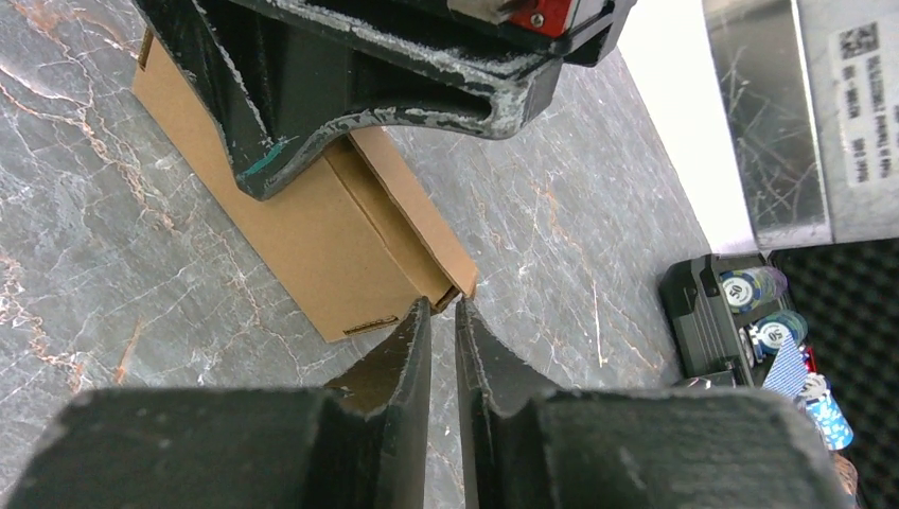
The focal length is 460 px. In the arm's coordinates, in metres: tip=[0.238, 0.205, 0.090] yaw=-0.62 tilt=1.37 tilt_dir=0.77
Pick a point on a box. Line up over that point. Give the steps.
Box: at (351, 238)
Spot straight below the gripper: (441, 307)
Gap right in the image ≈ -0.027 m
Gap up in the image ≈ 0.022 m
Image right, in the arm's axes = (cos(yaw), sin(yaw)) = (cos(-0.62), sin(-0.62)) = (0.814, -0.581)
Image up, in the arm's axes = (-sin(yaw), cos(yaw)) = (0.581, 0.814)
Move = gap right × image right + gap up × image up = -0.027 × (0.814, -0.581) + 0.022 × (0.581, 0.814) = (-0.009, 0.034) m
New position = tip + move = (0.238, 0.205) + (-0.009, 0.034) = (0.229, 0.239) m
Distance to move = √((-0.009)² + 0.034²) = 0.035 m
Lined up to begin with (within 0.02 m)? 0.035 ≥ 0.02, so no
